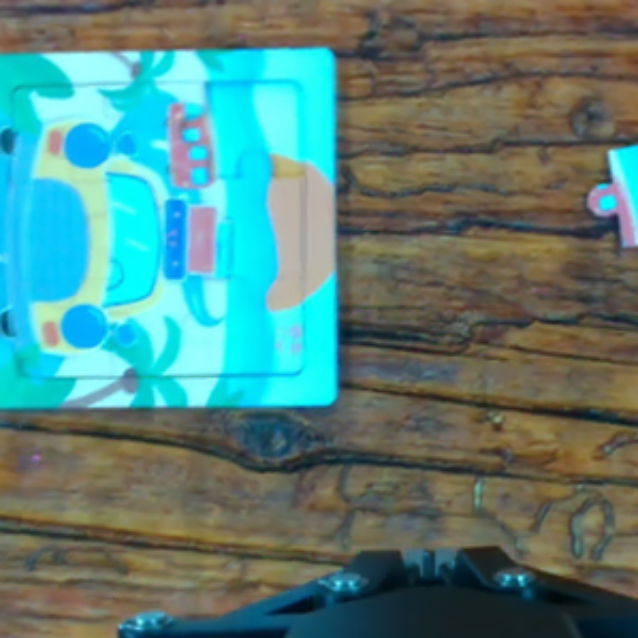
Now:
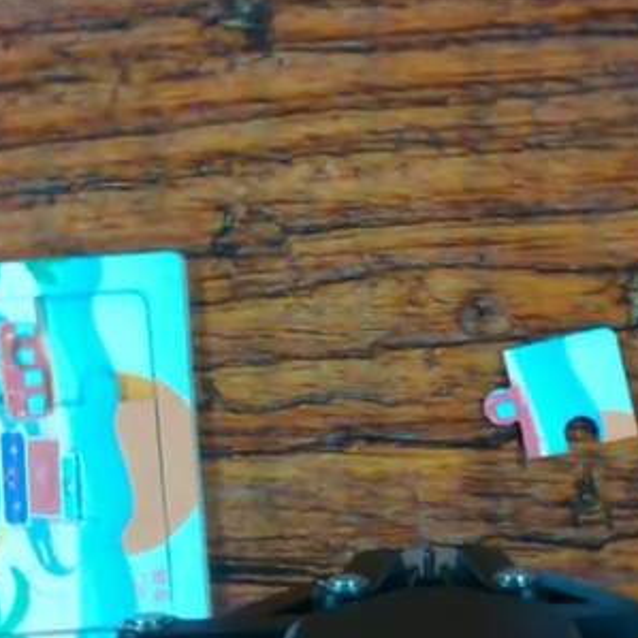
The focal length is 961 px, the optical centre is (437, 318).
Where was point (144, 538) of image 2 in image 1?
[284, 297]
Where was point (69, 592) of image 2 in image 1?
[215, 340]
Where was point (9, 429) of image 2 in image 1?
[173, 197]
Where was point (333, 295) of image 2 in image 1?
[462, 96]
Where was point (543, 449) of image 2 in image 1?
[636, 239]
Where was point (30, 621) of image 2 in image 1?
[179, 365]
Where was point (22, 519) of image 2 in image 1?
[178, 275]
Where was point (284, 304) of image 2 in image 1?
[417, 102]
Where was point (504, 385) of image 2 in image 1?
[607, 181]
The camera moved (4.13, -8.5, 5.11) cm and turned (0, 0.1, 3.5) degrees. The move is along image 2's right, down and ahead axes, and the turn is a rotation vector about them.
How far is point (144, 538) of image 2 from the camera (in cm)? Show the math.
In image 1: (284, 297)
Lens distortion: small
Without the rotation = (284, 297) rotated by (0, -0.1, -3.5) degrees = (281, 306)
Parallax in y = 306 - 538 = -232 px
Pixels from centre = 306 - 318 = -12 px
Depth = (focal length * move down - pixels from centre * move ahead) / parallax = (961 * (-8.5) - (-12) * 5.11) / (-232) = (-8168.5 - (-61.32)) / (-232) = -8107.18 / (-232) = 34.9 cm
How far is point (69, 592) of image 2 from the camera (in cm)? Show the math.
In image 1: (215, 340)
Lens distortion: small
Without the rotation = (215, 340) rotated by (0, -0.1, -3.5) degrees = (215, 354)
Parallax in y = 354 - 592 = -238 px
Pixels from centre = 354 - 318 = 36 px
Depth = (focal length * move down - pixels from centre * move ahead) / parallax = (961 * (-8.5) - 36 * 5.11) / (-238) = (-8168.5 - 183.96) / (-238) = -8352.46 / (-238) = 35.1 cm
